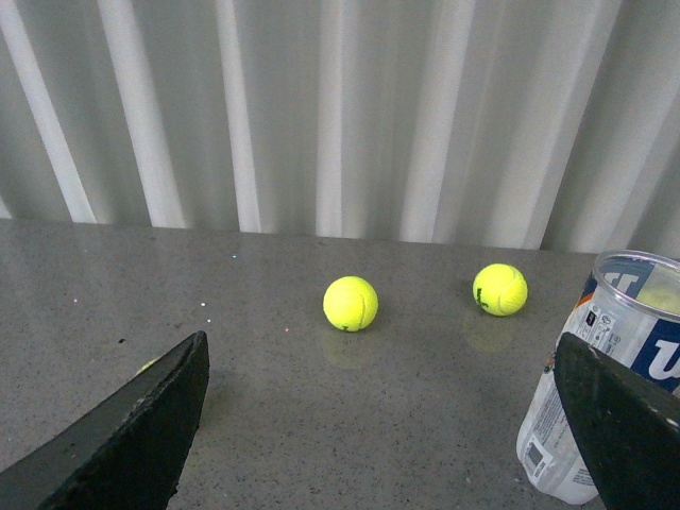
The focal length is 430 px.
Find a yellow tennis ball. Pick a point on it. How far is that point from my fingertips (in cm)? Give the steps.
Where the fingertips would meet: at (377, 350), depth ≈ 10.2 cm
Yellow tennis ball: at (351, 298), depth ≈ 50.9 cm
Forward = object depth − fingertip depth = 50.9 − 10.2 = 40.7 cm
Right of the fingertips ≈ 0.5 cm
Down from the fingertips ≈ 2.2 cm
Total distance = √(forward² + right² + down²) = √(40.7² + 0.5² + 2.2²) = 40.8 cm
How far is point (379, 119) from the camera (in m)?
0.659
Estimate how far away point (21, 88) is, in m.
0.635
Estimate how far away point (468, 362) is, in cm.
50.1
